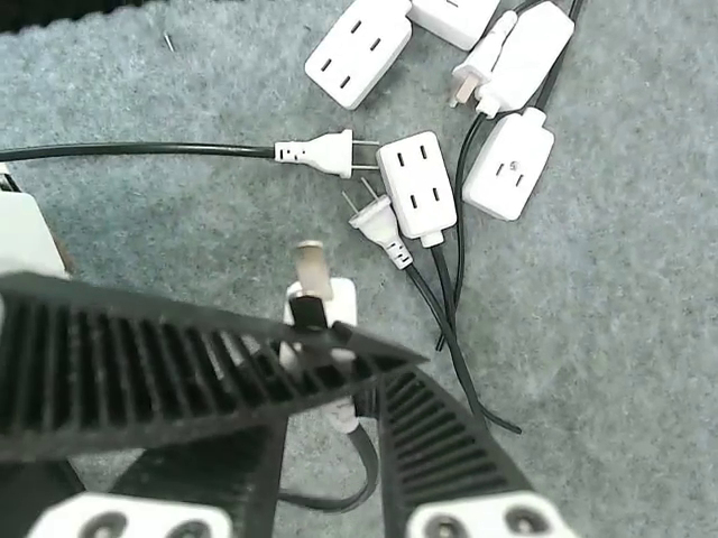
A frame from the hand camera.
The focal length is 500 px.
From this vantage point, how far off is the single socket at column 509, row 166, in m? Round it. ~0.26 m
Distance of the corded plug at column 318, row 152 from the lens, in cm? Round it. ~25 cm
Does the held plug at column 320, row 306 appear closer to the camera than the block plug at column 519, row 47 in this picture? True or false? True
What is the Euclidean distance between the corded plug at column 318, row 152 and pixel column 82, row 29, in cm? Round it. ~13 cm
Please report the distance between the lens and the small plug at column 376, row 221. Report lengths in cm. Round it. ~26 cm
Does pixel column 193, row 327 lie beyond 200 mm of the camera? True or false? False
